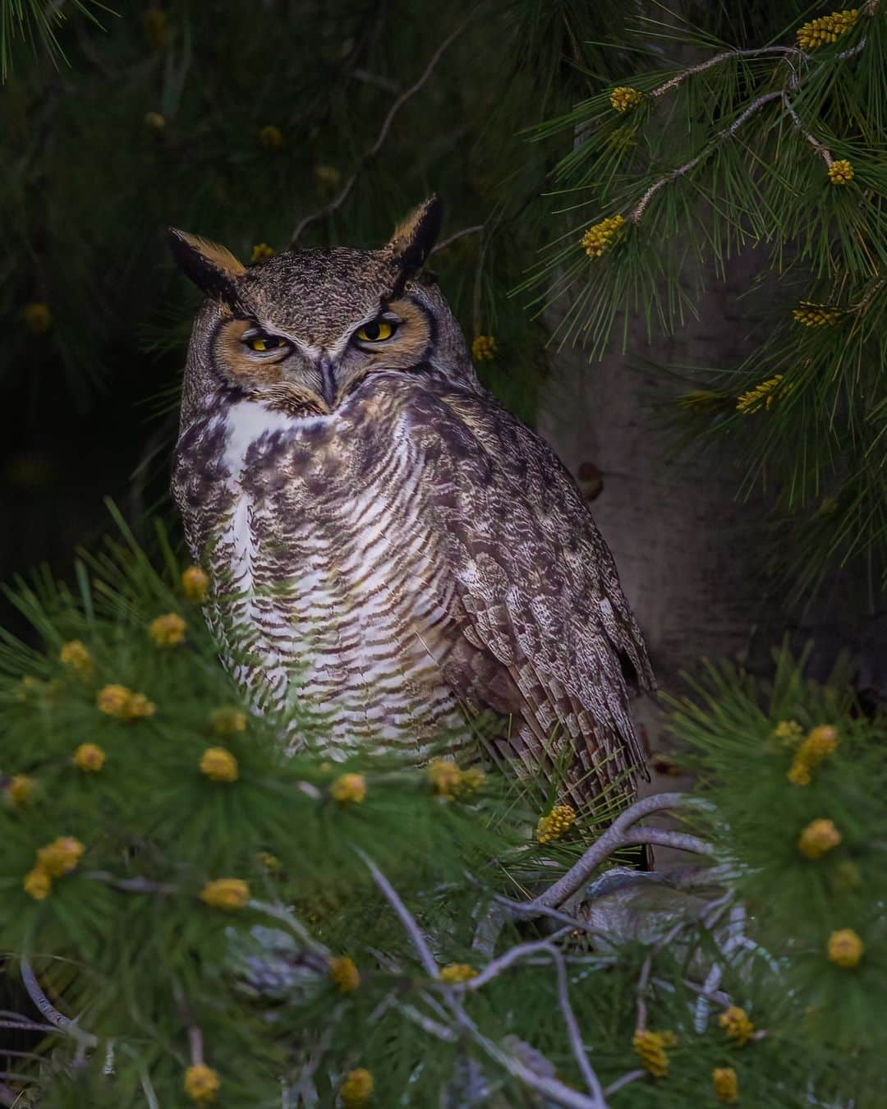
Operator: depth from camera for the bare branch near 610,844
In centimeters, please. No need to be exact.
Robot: 114 cm.
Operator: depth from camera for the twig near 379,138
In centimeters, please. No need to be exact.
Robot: 179 cm.
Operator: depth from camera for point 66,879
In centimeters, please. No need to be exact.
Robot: 102 cm.
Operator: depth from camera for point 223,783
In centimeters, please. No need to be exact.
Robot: 103 cm.
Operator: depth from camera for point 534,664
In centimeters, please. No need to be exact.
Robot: 157 cm.
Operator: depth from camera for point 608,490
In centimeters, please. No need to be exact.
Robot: 185 cm.
